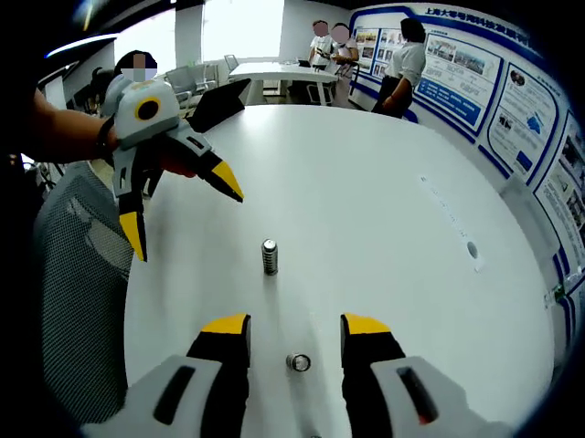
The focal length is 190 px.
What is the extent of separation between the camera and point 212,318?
179 millimetres

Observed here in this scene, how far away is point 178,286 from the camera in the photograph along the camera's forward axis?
19.4 cm

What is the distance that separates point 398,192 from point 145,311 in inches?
17.98

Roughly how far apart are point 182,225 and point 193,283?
96 millimetres

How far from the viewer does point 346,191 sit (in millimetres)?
326

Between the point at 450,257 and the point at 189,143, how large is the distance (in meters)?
0.414

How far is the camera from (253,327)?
179 millimetres

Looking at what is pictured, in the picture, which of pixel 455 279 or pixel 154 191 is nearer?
pixel 455 279

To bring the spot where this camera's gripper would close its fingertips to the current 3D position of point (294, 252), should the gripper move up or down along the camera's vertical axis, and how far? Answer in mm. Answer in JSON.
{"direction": "up", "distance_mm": 28}

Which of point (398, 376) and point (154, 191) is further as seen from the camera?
point (154, 191)

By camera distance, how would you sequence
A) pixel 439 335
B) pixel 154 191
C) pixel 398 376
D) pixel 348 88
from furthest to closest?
pixel 348 88
pixel 154 191
pixel 439 335
pixel 398 376

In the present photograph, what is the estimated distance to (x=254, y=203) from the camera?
11.39 inches

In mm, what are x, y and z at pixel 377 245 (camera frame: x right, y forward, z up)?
(117, 258, -29)

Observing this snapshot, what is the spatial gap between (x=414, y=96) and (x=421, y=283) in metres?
2.802

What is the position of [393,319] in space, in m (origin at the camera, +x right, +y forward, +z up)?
(0.117, 0.191, -0.113)

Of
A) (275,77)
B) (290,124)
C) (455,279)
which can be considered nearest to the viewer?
(455,279)

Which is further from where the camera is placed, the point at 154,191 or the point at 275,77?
the point at 275,77

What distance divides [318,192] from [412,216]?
0.178 meters

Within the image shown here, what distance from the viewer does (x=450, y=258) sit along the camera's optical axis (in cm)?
25.2

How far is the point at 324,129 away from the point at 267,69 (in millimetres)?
1867

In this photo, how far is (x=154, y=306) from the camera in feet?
0.566

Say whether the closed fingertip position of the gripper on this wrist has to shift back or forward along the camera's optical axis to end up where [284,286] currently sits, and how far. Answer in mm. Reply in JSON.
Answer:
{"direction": "forward", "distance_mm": 86}

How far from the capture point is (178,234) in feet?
0.788

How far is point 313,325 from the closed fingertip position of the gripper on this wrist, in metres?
0.076

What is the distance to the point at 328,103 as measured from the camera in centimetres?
195.6

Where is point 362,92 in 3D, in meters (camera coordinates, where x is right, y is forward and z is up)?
(1.263, 2.881, 2.538)

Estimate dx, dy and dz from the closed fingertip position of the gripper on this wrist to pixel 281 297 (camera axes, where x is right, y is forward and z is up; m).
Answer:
(-0.021, 0.078, -0.018)
